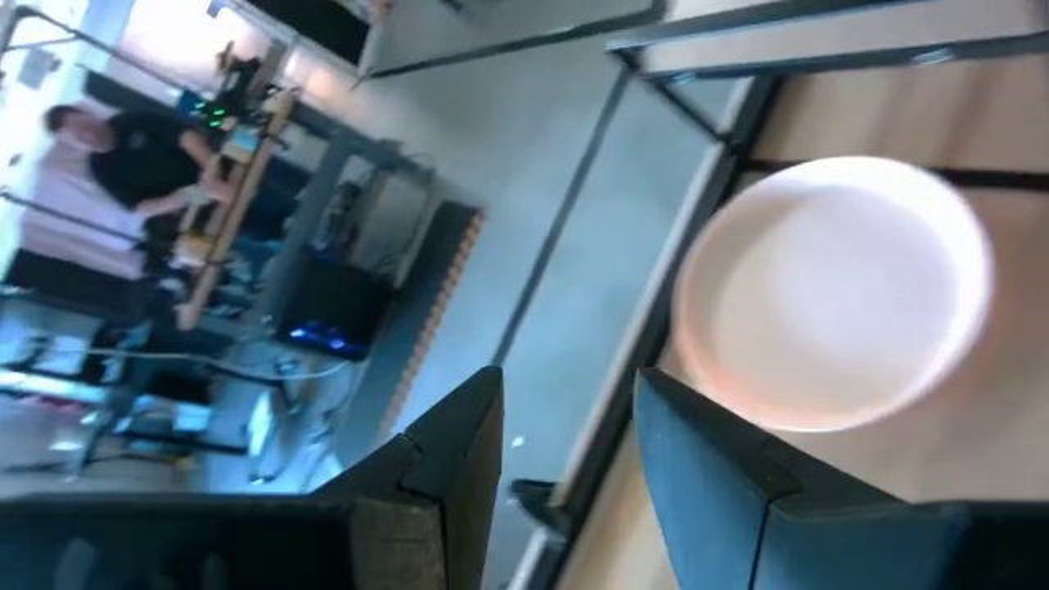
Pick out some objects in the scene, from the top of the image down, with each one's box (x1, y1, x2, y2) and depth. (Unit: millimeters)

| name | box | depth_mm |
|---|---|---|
| black metal frame | [528, 0, 1049, 590] | 430 |
| wooden plank | [754, 56, 1049, 172] | 314 |
| wooden plank | [179, 92, 297, 329] | 2632 |
| white plate | [674, 157, 993, 431] | 347 |
| wooden plank | [779, 190, 1049, 502] | 271 |
| wooden plank | [557, 424, 679, 590] | 405 |

